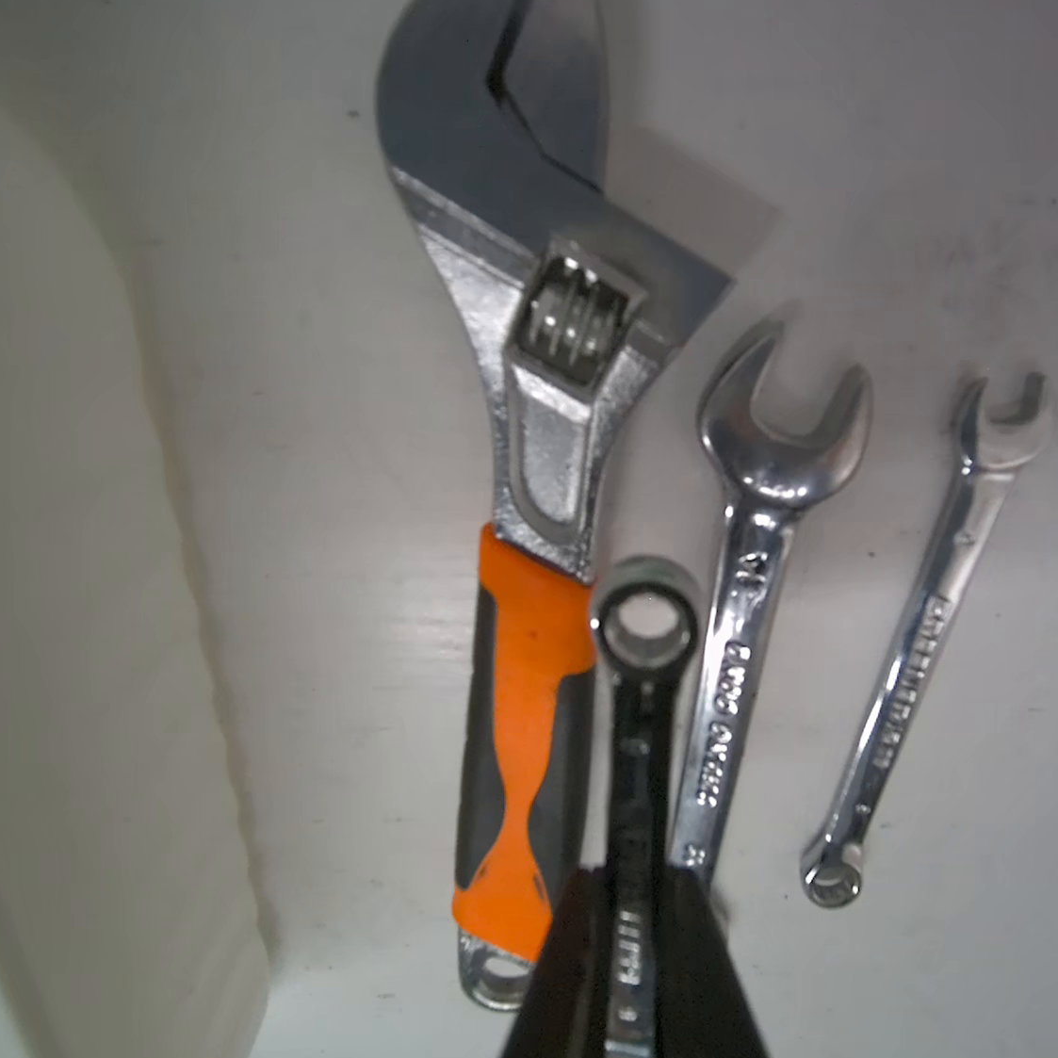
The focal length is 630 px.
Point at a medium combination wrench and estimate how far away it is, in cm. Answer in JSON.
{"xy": [1000, 444], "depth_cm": 11.7}
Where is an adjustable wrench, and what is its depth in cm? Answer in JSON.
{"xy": [578, 295], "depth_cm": 9.6}
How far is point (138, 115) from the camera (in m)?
0.098
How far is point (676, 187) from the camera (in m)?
0.102
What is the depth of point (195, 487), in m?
0.121
